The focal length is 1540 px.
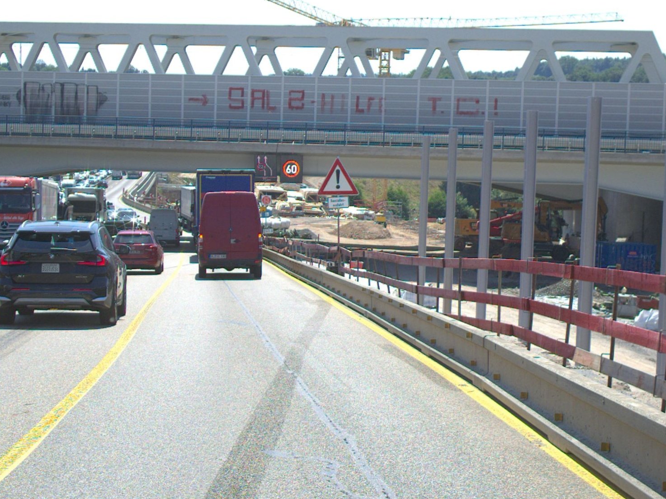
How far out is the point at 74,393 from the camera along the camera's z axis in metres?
14.1

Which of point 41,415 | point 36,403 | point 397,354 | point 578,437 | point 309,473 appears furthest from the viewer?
point 397,354

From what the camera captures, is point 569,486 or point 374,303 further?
point 374,303

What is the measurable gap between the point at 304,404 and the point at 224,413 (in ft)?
3.33

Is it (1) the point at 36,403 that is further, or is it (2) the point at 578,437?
(1) the point at 36,403

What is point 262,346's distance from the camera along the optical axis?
19.9 meters

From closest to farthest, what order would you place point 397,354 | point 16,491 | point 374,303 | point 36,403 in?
point 16,491 → point 36,403 → point 397,354 → point 374,303

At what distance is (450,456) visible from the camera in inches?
411

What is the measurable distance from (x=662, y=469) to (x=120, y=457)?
371 cm

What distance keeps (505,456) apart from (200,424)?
2.65 meters

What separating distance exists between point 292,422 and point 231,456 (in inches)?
75.7

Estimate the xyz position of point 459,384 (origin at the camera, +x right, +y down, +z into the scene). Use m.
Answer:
(1.23, 1.31, 15.08)

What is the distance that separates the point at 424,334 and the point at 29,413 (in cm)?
884

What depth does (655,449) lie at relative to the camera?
8650 mm

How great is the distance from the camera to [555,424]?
37.1 feet

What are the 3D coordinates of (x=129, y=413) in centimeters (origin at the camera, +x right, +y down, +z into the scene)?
(-167, 134, 1261)

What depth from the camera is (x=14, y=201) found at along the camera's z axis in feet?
230

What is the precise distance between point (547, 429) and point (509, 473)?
6.81ft

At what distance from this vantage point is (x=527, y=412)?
1259cm

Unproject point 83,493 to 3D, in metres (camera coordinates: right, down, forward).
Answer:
(-1.43, 1.39, 8.83)

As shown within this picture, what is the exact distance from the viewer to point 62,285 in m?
22.4

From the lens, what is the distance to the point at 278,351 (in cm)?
1896

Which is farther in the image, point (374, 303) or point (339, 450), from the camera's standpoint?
point (374, 303)
